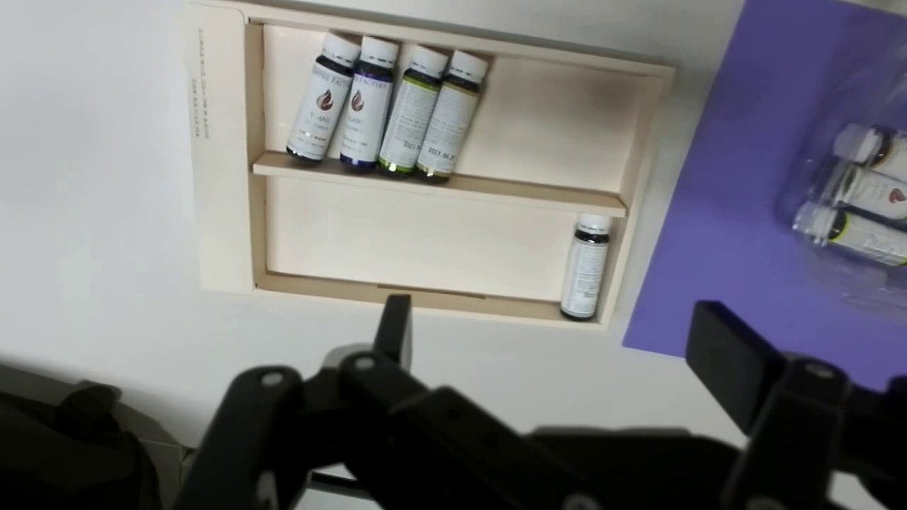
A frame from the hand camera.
Guess the length of the single bottle. 7.7 centimeters
Grasp planning: width of the single bottle? 2.4 centimeters
How far does the camera sit from the single bottle? 36.2 centimeters
